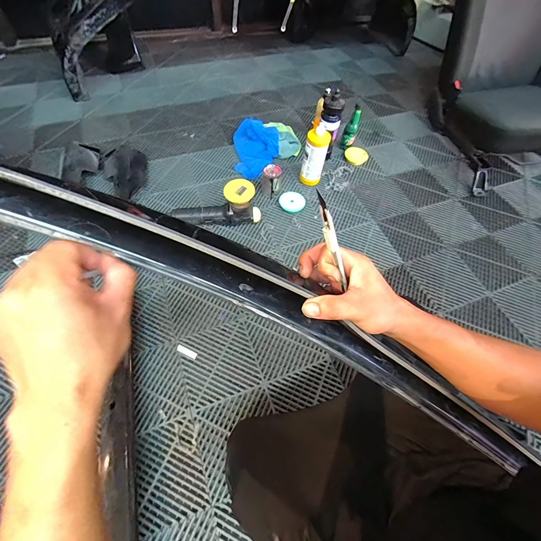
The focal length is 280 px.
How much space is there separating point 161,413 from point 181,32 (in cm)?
209.8

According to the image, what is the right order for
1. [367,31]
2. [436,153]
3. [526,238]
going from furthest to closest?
[367,31], [436,153], [526,238]

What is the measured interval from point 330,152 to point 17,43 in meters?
1.789

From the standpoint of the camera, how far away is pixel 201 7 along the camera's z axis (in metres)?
1.586

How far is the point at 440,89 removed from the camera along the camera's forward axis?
1.231m

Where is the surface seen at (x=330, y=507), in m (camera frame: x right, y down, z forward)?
(0.088, 0.350, 0.413)

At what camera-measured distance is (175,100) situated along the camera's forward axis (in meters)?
1.369

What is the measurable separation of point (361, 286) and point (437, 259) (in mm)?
840

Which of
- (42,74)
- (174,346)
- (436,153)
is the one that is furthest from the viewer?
(42,74)

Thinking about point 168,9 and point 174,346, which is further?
point 168,9

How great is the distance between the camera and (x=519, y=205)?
1101 mm

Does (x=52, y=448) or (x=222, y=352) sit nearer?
(x=52, y=448)

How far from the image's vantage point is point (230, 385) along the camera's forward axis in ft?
2.428

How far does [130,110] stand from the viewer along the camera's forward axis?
1314 mm

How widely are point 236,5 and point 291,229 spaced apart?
111.7 centimetres

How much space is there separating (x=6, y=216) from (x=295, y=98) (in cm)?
145.5

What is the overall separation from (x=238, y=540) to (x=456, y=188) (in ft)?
4.460

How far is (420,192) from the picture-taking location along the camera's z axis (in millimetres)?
1135

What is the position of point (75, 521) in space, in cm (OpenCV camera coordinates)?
(-12.5, 16.2, 18.0)

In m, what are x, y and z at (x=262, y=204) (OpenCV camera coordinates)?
(-0.032, -0.253, 1.075)

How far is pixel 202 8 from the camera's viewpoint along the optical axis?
62.52 inches

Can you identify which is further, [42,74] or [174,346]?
[42,74]

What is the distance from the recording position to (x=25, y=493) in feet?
0.572
